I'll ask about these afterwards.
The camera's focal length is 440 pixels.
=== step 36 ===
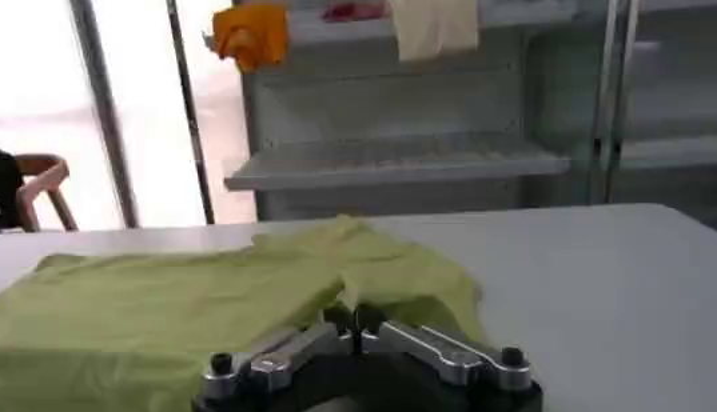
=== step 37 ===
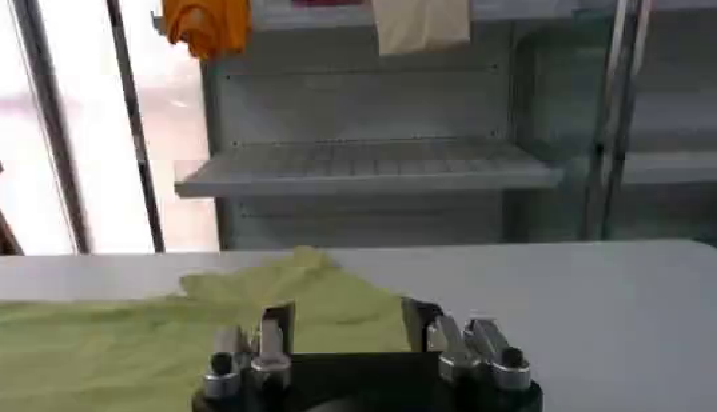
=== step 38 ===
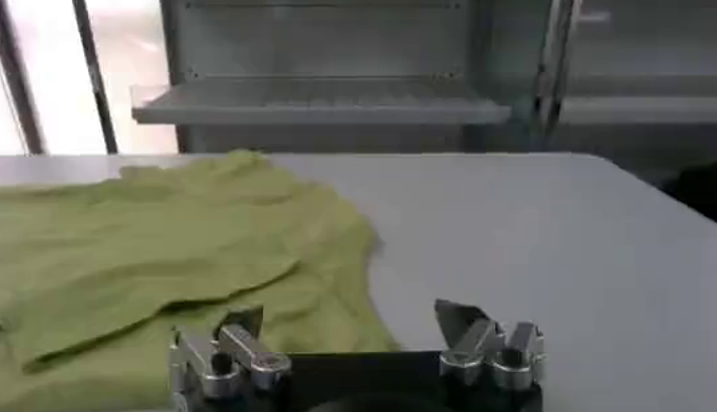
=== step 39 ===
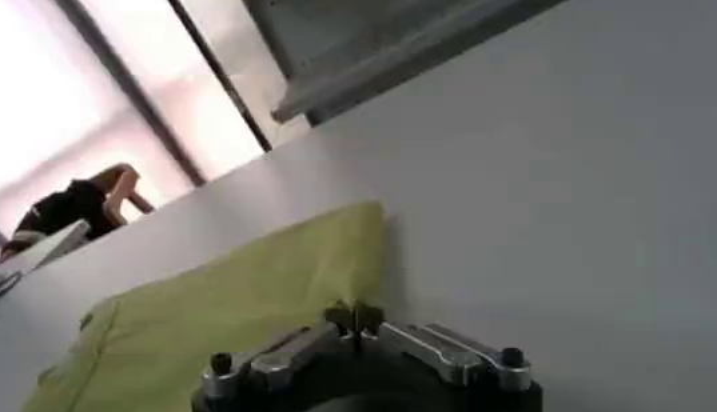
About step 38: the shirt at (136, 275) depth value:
293mm
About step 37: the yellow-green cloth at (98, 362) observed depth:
316mm
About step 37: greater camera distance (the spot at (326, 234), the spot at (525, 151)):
the spot at (326, 234)
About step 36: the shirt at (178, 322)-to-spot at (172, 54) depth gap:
1288mm
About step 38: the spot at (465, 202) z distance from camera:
418mm
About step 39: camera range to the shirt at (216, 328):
284mm
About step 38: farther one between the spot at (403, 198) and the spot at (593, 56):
the spot at (593, 56)
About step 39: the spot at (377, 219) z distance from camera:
304mm
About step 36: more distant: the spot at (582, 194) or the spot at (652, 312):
the spot at (582, 194)
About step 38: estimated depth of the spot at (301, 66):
1365mm
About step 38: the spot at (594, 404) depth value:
207mm
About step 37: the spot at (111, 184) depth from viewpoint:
1666mm
